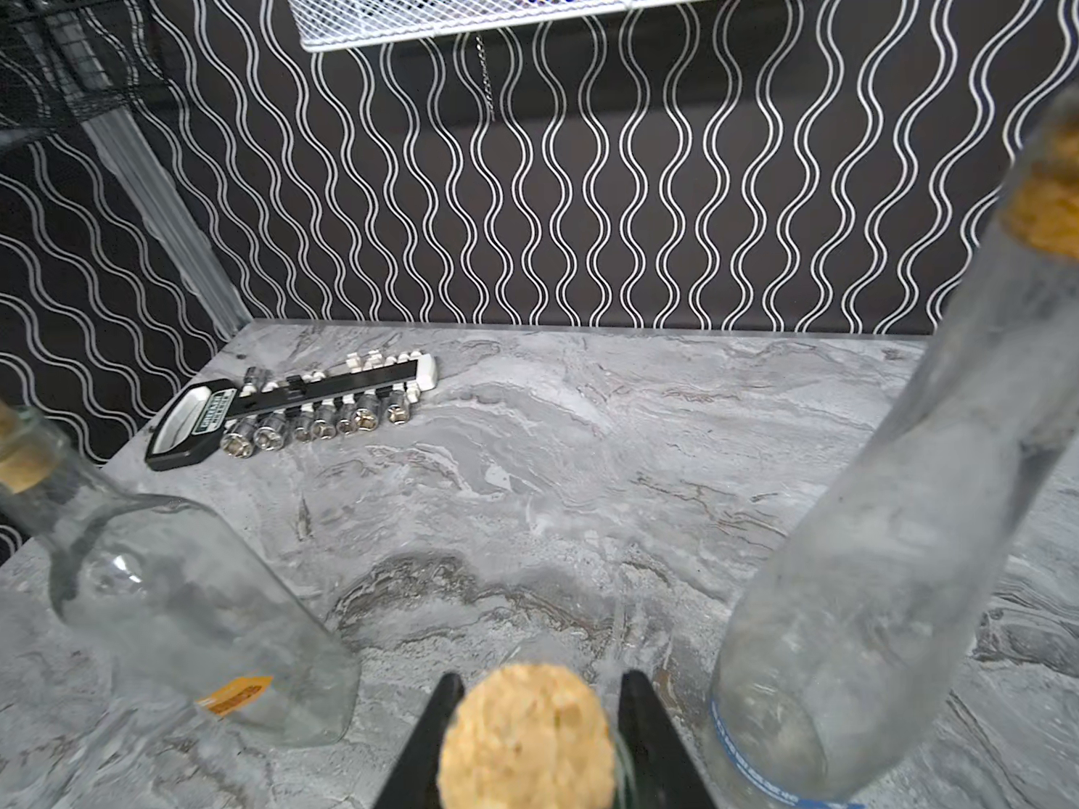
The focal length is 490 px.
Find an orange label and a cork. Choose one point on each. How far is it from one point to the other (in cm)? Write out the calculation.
Orange label: at (239, 693), depth ≈ 25.6 cm
Cork: at (524, 781), depth ≈ 6.1 cm
Difference across the image ≈ 18.1 cm
Depth difference = 25.6 - 6.1 = 19.5 cm
Total distance = √(difference across the image² + depth difference²) = √(18.1² + 19.5²) = 26.6 cm
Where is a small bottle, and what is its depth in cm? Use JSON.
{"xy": [162, 585], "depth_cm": 20.8}
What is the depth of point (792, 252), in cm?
53.5
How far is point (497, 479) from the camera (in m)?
0.466
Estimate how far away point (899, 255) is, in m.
0.513
